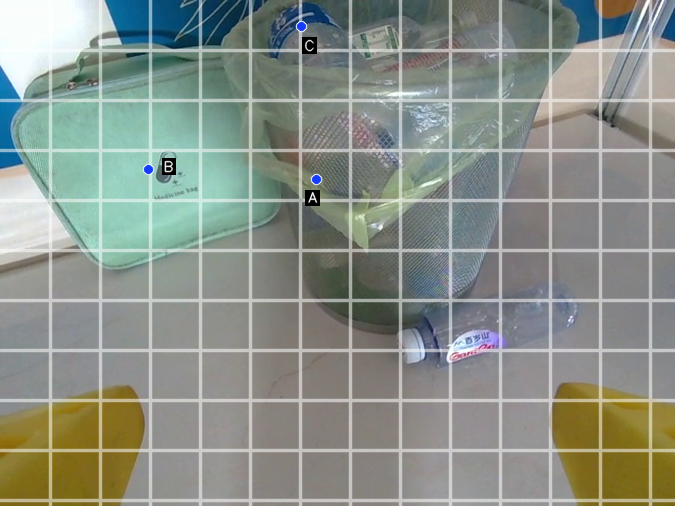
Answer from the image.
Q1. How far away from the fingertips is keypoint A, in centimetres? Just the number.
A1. 22.4

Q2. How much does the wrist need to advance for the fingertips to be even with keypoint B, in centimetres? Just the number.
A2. 39.0

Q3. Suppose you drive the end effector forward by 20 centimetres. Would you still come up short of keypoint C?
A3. yes

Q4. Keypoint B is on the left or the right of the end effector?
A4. left

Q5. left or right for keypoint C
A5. left

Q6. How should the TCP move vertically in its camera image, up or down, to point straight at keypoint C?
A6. up

